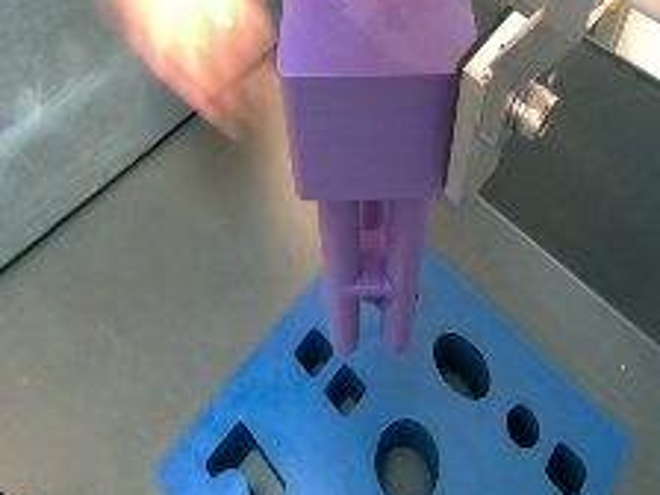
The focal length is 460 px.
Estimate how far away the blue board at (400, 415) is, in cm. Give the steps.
True span ≈ 27.6 cm
Endpoints: (204, 415), (602, 415)
Span in the image = 602 − 204 = 398 px
Depth = focal length × true span ÷ span in the image = 460 × 27.6 ÷ 398 = 31.9 cm
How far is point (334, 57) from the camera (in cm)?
11.6
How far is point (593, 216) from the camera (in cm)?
39.0
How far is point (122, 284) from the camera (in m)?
0.425
